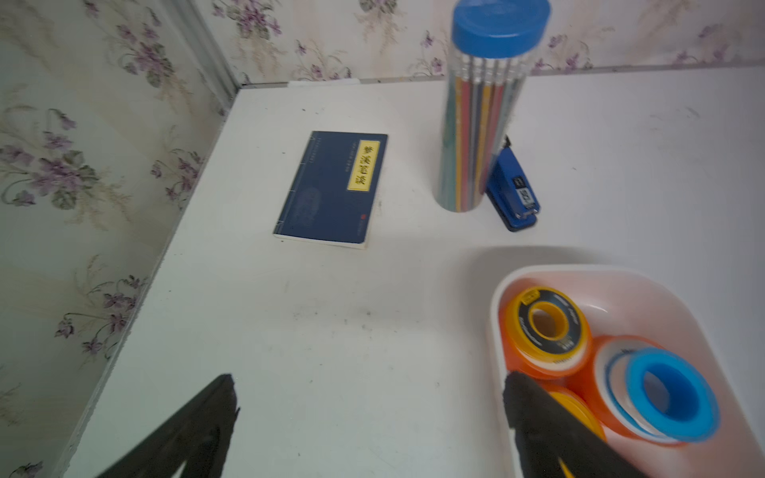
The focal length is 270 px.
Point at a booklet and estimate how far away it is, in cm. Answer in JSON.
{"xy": [331, 190], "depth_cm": 38.4}
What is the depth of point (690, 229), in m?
0.31
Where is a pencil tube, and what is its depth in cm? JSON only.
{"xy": [476, 123], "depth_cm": 24.3}
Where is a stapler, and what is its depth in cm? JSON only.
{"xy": [513, 194], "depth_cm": 31.3}
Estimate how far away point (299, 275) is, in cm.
33.7
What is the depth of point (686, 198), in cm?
33.0
